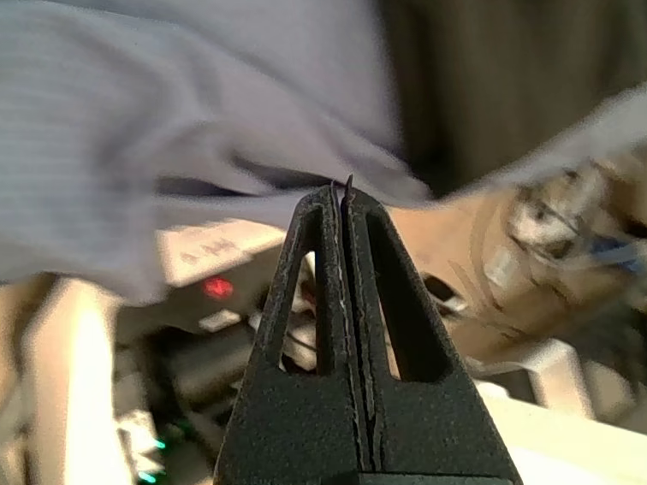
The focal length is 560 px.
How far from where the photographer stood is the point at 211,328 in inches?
27.60

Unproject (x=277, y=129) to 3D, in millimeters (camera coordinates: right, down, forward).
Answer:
(-24, -57, 277)

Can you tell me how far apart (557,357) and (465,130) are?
25.8 cm

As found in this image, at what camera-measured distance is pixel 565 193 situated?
138.2 centimetres

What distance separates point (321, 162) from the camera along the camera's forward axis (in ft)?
1.014

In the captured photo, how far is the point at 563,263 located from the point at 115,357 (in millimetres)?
1150

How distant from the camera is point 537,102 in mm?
368

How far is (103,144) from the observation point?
0.740 feet

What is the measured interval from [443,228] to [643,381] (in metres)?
0.722

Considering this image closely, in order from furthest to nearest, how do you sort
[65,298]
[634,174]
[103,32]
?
[634,174], [65,298], [103,32]

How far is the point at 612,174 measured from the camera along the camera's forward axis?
1422 mm

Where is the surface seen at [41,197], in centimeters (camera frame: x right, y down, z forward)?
(-11.6, -1.9, 22.0)

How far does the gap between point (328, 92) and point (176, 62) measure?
0.097m

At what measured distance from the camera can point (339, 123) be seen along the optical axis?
11.97 inches

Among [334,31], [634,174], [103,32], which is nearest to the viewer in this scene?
[103,32]

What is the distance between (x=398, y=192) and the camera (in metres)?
0.366

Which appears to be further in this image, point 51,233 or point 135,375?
point 135,375

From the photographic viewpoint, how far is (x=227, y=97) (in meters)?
0.245

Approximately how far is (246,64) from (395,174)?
141 millimetres

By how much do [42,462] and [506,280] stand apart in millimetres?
1091

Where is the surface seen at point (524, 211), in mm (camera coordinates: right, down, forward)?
(471, -77, 1365)

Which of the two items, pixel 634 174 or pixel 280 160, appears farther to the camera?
pixel 634 174

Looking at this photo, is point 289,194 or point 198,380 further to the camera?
point 198,380
